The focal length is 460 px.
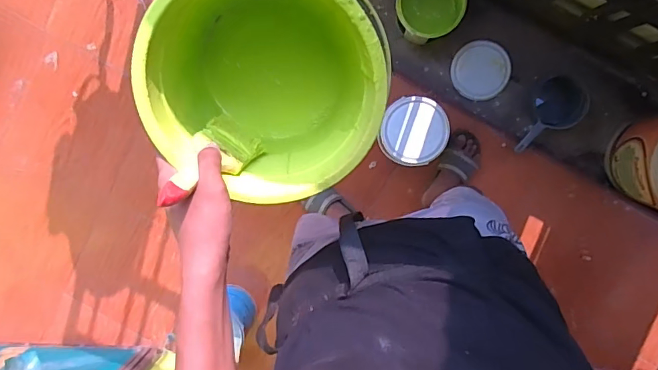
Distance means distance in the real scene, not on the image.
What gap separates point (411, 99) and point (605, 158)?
675 mm

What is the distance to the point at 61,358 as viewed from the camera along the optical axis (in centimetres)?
141.3

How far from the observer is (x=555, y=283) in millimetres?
1502

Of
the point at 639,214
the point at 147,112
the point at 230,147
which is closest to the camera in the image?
the point at 147,112

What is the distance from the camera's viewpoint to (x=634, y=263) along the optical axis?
58.45 inches

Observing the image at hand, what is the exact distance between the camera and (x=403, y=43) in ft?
4.799

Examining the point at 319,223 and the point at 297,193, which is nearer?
the point at 297,193

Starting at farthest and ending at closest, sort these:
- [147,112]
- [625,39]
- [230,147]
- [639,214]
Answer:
[639,214]
[625,39]
[230,147]
[147,112]

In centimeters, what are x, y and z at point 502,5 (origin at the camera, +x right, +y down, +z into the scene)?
(51.0, -52.7, 134.5)

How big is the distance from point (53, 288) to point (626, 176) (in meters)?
1.957

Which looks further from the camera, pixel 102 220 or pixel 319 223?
pixel 102 220

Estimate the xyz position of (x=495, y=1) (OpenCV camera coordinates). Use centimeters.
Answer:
(48.7, -53.8, 133.6)

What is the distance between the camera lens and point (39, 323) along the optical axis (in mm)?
1750

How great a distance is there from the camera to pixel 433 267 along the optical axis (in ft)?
1.524

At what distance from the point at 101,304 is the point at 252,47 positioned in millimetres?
1425

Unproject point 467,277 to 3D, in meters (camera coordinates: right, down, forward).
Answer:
(0.132, 0.089, 0.437)

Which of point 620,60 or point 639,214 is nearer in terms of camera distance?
point 620,60

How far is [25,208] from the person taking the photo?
167.6cm

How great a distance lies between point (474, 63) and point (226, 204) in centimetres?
122.9

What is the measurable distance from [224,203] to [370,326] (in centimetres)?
17.1

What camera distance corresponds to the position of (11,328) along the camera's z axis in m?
1.766

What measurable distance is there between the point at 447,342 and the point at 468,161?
1.118m

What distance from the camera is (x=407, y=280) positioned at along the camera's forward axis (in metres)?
0.449
